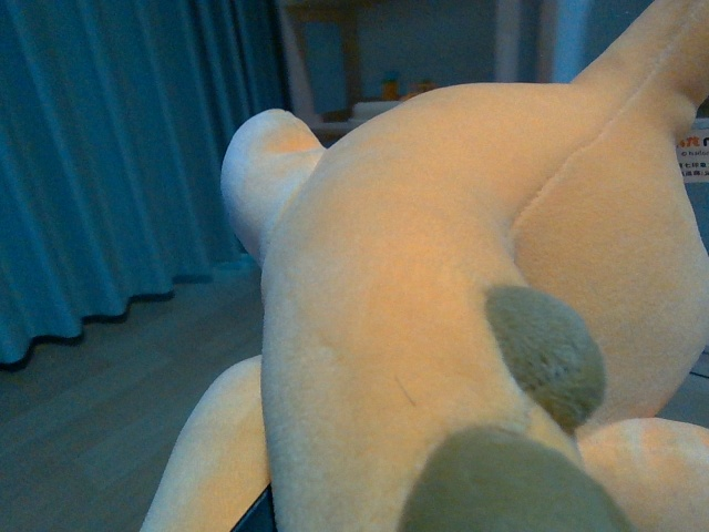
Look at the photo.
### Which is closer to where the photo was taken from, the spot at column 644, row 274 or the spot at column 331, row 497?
The spot at column 331, row 497

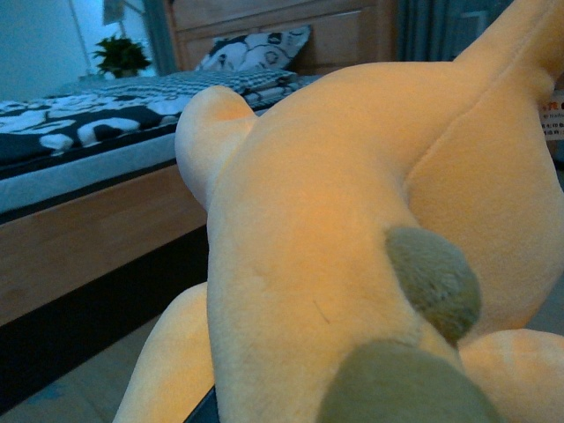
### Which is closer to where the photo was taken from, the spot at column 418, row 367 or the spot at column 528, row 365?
The spot at column 418, row 367

